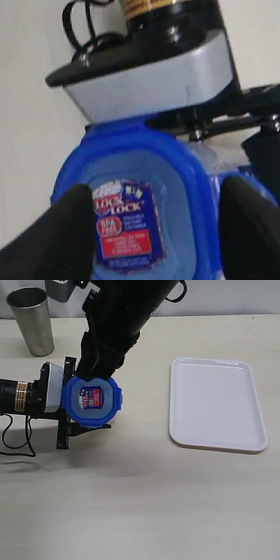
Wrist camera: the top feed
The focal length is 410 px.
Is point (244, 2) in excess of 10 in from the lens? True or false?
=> true
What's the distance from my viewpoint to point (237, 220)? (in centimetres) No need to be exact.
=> 10 cm
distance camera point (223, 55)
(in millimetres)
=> 173 mm
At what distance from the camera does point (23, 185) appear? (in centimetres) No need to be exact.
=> 34 cm
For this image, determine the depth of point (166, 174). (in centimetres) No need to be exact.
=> 16 cm
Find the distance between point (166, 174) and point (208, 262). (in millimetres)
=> 35 mm
